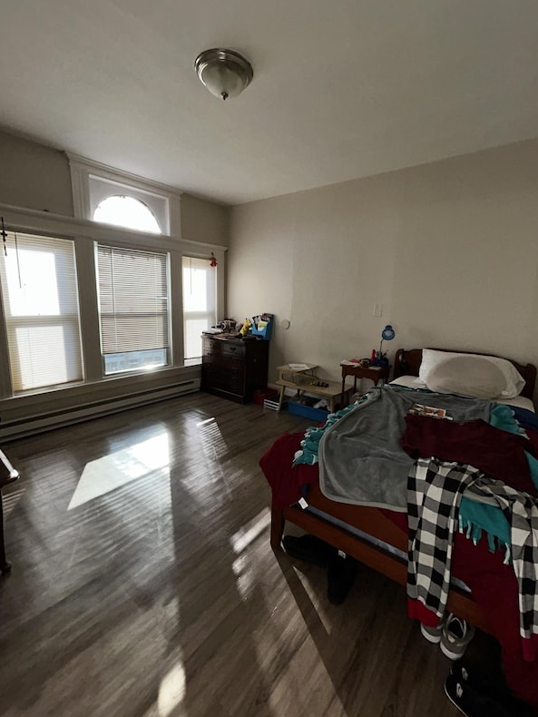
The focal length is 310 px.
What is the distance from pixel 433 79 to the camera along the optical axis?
1.77m

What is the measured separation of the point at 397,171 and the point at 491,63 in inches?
57.6

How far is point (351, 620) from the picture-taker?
1408 mm

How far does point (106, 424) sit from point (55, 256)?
1774 millimetres

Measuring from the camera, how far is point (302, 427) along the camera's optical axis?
337cm

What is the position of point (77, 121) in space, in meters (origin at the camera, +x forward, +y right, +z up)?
(2.32, -1.46, 1.82)

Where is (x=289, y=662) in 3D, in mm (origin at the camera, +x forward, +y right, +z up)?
(1239, 80, -1172)

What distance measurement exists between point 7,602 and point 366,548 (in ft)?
5.36

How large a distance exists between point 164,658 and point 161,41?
9.26ft

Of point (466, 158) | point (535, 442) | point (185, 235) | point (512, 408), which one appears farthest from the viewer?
point (185, 235)

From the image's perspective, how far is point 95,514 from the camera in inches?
79.1

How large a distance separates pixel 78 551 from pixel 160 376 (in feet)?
8.21

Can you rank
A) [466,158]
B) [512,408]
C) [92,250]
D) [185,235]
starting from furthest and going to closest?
1. [185,235]
2. [92,250]
3. [466,158]
4. [512,408]

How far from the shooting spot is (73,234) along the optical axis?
9.99 feet

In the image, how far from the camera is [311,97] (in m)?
1.97

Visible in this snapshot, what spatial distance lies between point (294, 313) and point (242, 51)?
2.69 metres

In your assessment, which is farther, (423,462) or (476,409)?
(476,409)

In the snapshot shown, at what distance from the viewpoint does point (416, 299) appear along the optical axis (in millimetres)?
3092

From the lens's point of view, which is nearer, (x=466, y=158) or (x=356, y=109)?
(x=356, y=109)

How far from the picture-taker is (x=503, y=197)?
259cm

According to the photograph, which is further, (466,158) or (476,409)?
(466,158)

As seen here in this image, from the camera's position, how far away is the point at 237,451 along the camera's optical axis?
284cm

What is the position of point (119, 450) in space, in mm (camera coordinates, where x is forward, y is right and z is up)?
(2804, -1342, -818)
